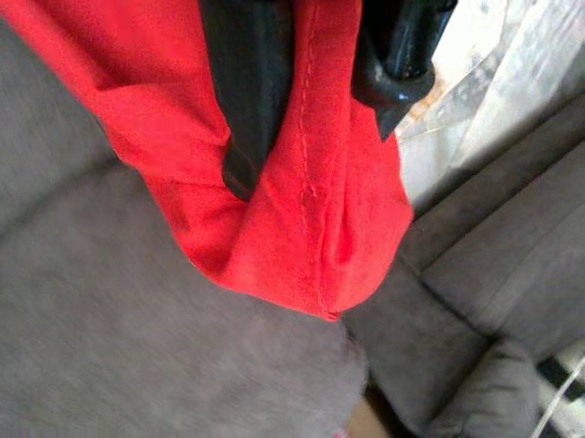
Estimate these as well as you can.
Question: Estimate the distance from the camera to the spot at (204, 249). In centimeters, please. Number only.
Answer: 10.5

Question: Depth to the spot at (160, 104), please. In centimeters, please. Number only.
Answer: 9.0

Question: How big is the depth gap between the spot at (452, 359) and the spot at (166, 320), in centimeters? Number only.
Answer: 59.7

